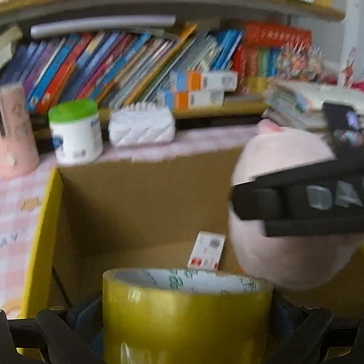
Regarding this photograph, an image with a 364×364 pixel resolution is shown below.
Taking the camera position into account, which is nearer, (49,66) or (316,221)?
(316,221)

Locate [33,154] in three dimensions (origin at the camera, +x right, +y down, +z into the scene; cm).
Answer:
(-28.0, -6.1, 49.1)

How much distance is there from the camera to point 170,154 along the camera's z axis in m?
0.53

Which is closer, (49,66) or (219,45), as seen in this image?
(49,66)

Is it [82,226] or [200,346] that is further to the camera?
[82,226]

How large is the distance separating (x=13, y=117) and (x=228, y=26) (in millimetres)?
582

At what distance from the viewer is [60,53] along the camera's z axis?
54.7 centimetres

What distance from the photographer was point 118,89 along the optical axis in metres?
0.64

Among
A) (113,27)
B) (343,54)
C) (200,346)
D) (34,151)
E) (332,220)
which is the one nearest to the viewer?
(332,220)

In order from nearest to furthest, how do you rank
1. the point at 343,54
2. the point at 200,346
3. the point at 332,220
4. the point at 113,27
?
the point at 332,220 → the point at 200,346 → the point at 113,27 → the point at 343,54

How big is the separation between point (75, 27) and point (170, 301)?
0.60 m

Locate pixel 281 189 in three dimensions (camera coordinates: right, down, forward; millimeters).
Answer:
(26, 1, 74)

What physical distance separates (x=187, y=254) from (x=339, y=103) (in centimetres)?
41.6

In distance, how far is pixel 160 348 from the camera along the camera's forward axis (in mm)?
85

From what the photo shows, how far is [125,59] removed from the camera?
23.54 inches

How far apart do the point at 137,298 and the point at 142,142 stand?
1.558ft

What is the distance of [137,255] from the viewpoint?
1.022 ft

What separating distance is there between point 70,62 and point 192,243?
1.594ft

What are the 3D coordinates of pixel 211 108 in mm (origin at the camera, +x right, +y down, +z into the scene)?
(68, -172, 653)

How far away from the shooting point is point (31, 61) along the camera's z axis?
533mm

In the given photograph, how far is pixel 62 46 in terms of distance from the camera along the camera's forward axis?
0.54 metres

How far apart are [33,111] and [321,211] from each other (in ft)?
2.15

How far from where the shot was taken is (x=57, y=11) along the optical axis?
0.51 meters
